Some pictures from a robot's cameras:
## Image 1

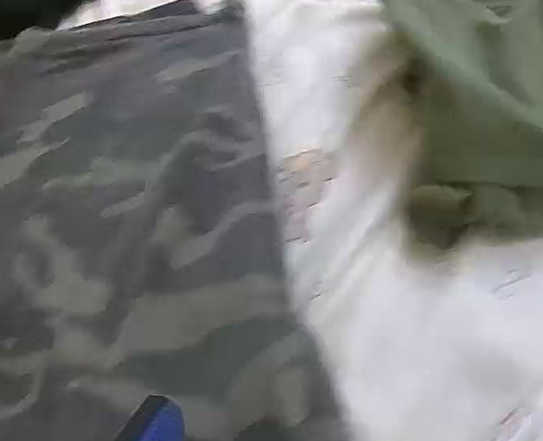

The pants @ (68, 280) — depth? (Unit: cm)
27.2 centimeters
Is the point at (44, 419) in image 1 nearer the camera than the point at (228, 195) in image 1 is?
yes
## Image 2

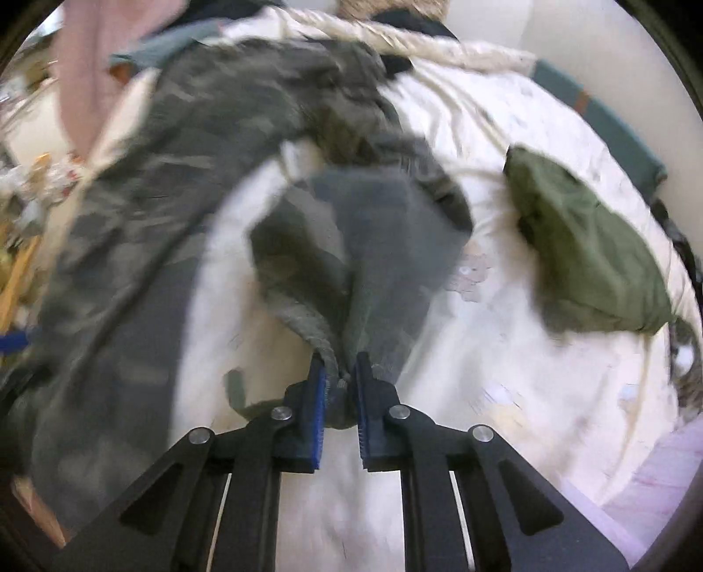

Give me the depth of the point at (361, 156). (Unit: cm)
24.8 centimeters
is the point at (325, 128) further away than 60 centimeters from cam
no
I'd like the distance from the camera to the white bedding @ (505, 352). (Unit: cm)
17.9 centimeters
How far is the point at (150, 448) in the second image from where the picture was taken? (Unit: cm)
13.3 centimeters
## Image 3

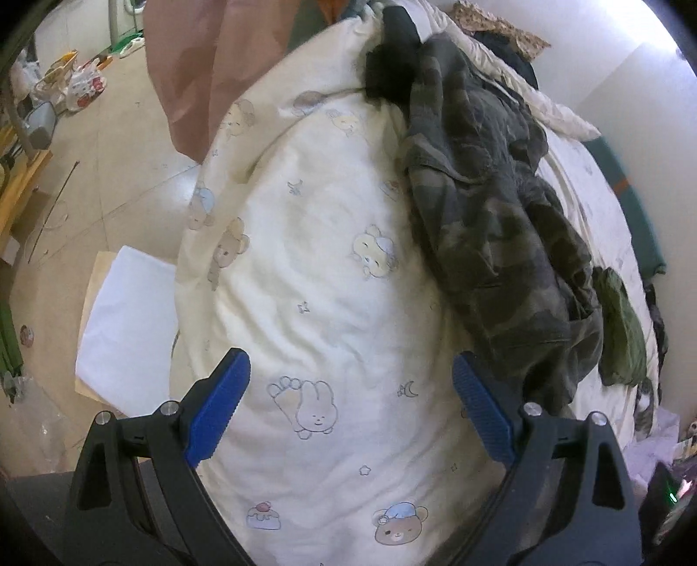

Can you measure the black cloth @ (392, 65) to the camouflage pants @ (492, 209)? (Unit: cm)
27.8 centimeters
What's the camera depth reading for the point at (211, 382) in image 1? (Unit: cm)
21.2 centimeters
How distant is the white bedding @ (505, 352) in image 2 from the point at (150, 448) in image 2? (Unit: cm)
27.3 centimeters
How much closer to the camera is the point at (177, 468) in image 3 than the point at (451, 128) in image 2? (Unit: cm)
30.0 centimeters
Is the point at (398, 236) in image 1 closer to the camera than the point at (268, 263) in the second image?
no
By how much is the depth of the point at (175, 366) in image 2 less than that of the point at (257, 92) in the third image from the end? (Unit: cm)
19.0 centimeters
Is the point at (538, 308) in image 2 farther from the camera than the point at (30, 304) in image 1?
no
